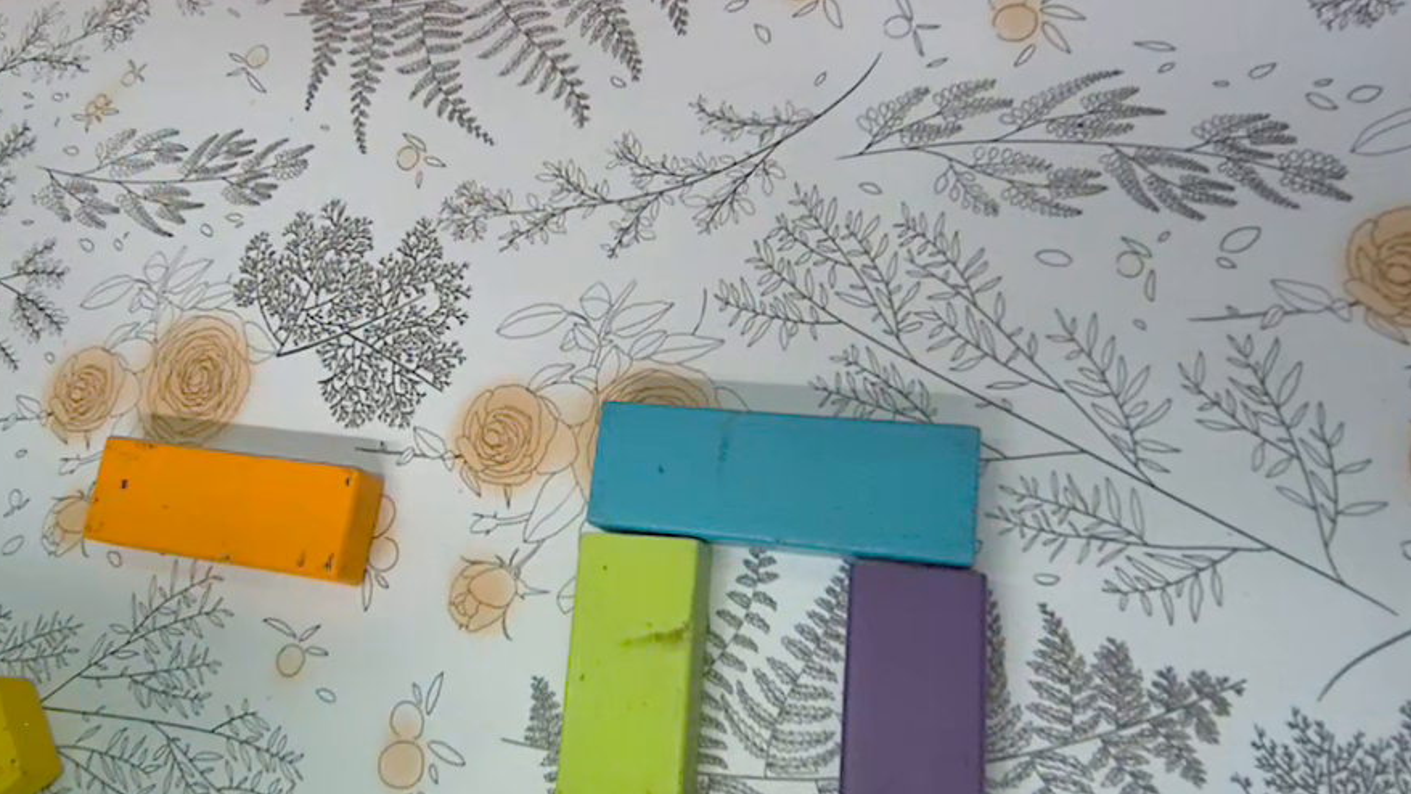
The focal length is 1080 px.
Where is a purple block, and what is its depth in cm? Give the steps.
Position in the image: (916, 611)
Edges: (844, 728), (984, 732)
Apparent size = √((984 − 844)² + (732 − 728)²) = 140 px
Physical size ≈ 2.8 cm
Distance = focal length × physical size ÷ apparent size = 1080 × 2.8 ÷ 140 = 21.6 cm
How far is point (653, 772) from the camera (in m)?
0.241
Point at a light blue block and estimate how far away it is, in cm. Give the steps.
Position in the image: (703, 471)
Edges: (594, 463), (977, 498)
Apparent size = √((977 − 594)² + (498 − 463)²) = 385 px
Physical size ≈ 8.8 cm
Distance = focal length × physical size ÷ apparent size = 1080 × 8.8 ÷ 385 = 24.7 cm
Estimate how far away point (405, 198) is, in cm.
32.5
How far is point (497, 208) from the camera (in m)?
0.313
